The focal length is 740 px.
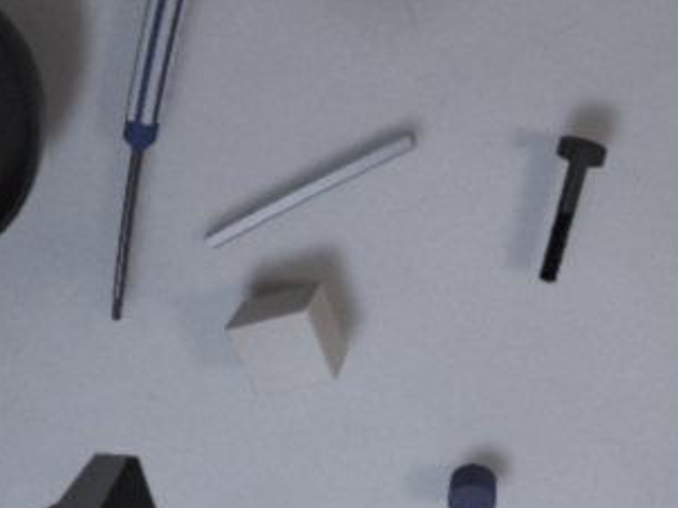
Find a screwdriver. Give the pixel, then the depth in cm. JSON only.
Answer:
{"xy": [155, 63], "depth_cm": 21.7}

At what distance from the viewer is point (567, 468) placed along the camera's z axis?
25.6cm

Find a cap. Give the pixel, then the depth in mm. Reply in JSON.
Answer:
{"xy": [473, 493], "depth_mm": 253}

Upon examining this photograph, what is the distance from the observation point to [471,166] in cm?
22.1

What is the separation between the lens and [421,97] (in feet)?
0.710

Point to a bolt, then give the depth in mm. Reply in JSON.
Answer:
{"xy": [571, 186], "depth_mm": 206}

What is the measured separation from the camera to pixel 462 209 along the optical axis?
0.227m

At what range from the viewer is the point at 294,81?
0.223 metres
